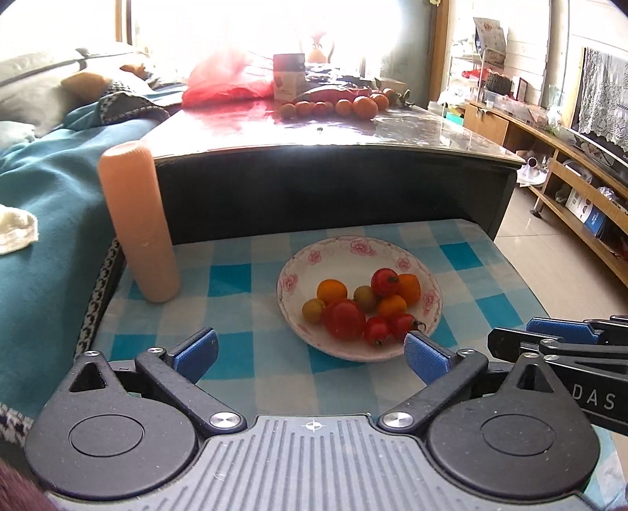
1. How wide is the red fruit at [384, 281], so I know how far to open the claw? Answer in meters. Round it. Return JSON.
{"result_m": 0.03}
2. Tell me the distance between the camera and the red fruit at [384, 281]. Answer in meters. Round it. Return JSON.
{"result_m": 0.30}
